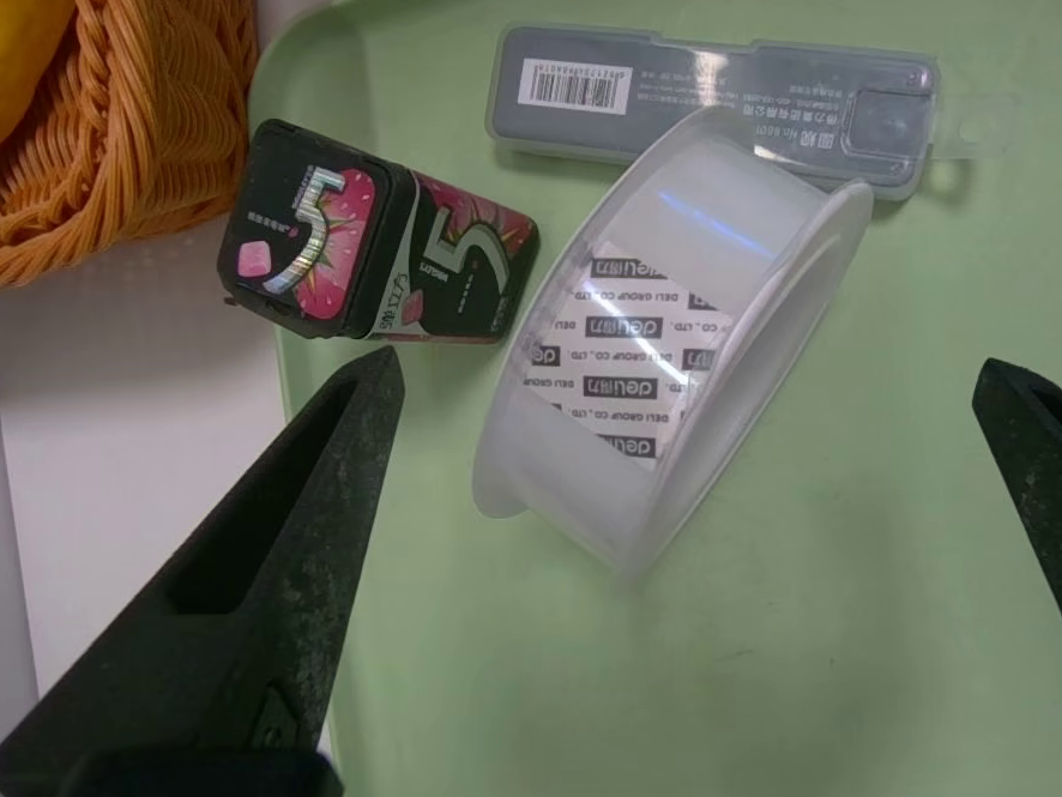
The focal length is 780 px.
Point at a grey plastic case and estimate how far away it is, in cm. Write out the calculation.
Location: (597, 86)
Edges: (495, 72), (931, 130)
Apparent size = √((931 − 495)² + (130 − 72)²) = 440 px
Actual size ≈ 12.5 cm
Depth = focal length × actual size / apparent size = 780 × 12.5 / 440 = 22.2 cm
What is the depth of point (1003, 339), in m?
0.20
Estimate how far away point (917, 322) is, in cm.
21.0
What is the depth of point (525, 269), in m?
0.24
